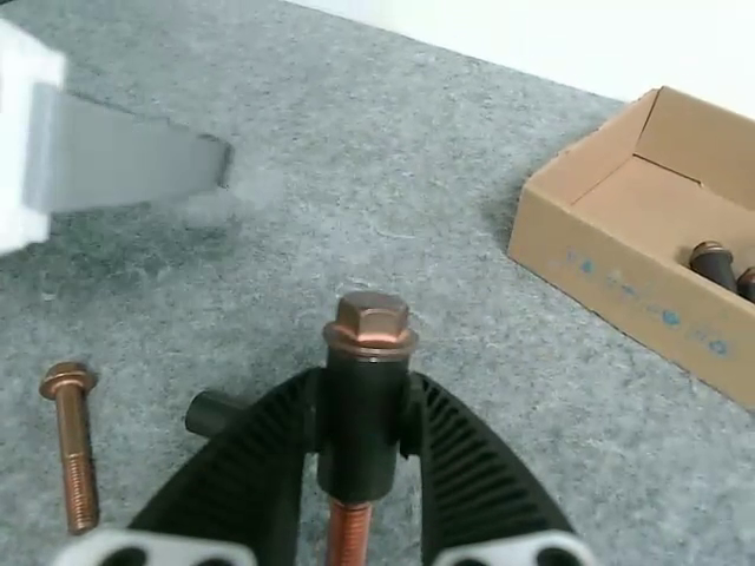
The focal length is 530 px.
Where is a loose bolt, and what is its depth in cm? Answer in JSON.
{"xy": [71, 442], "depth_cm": 21.7}
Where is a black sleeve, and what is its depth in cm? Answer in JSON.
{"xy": [360, 407], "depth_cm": 11.4}
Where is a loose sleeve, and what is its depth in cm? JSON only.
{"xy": [215, 413], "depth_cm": 22.2}
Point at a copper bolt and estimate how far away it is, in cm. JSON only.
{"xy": [372, 322], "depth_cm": 11.3}
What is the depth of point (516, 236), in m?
0.290
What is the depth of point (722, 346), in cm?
23.4
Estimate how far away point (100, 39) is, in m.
0.491
